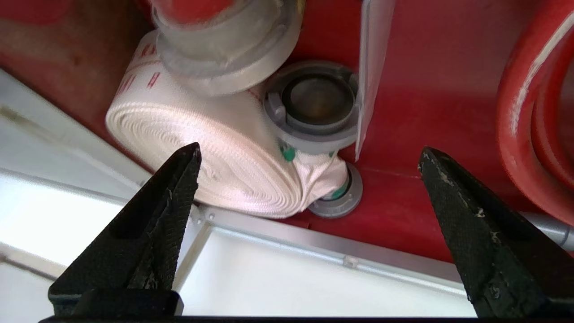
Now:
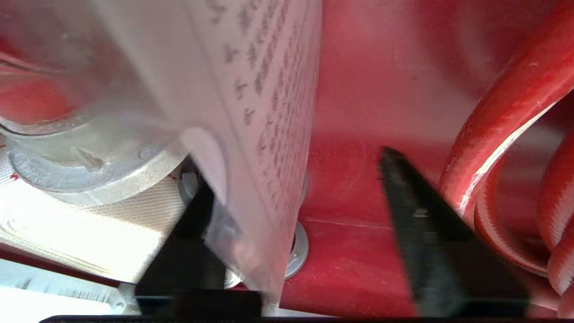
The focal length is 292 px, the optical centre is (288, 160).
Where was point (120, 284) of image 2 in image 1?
[199, 205]
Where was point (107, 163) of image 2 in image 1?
[231, 59]
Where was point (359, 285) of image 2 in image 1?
[410, 229]
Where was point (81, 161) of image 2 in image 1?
[214, 56]
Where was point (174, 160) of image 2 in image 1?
[276, 63]
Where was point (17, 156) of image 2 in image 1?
[166, 57]
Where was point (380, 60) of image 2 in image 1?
out of view
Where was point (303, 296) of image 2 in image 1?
[355, 234]
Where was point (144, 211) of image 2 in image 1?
[238, 121]
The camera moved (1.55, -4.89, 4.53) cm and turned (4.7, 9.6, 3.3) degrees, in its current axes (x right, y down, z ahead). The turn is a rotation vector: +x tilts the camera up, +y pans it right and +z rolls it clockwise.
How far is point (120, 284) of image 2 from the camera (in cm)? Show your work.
Match in image 1: (199, 205)
Lens distortion: small
With the camera's turn undone = (199, 205) rotated by (-4.7, -9.6, -3.3) degrees = (144, 241)
Disparity in y = 241 − 284 = -43 px
Pixels from centre = 241 − 160 = 81 px
Depth = (focal length × move down − pixels from centre × move ahead) / disparity = (292 × (-4.89) − 81 × 4.53) / (-43) = (-1427.88 − 366.93) / (-43) = -1794.81 / (-43) = 41.7 cm
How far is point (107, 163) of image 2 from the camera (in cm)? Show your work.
Match in image 1: (231, 59)
Lens distortion: small
With the camera's turn undone = (231, 59) rotated by (-4.7, -9.6, -3.3) degrees = (175, 86)
Disparity in y = 86 − 163 = -77 px
Pixels from centre = 86 − 160 = -74 px
Depth = (focal length × move down − pixels from centre × move ahead) / disparity = (292 × (-4.89) − (-74) × 4.53) / (-77) = (-1427.88 − (-335.22)) / (-77) = -1092.66 / (-77) = 14.2 cm
